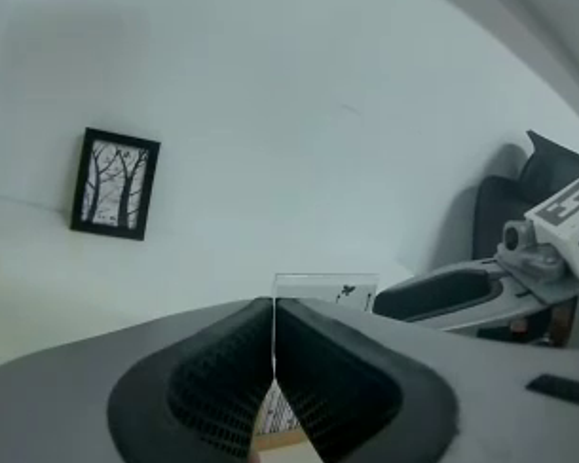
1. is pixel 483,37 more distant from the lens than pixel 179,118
Yes.
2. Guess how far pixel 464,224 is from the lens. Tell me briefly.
Close to 686mm.
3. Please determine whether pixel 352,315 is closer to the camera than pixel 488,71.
Yes.
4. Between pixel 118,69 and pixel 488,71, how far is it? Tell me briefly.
757mm
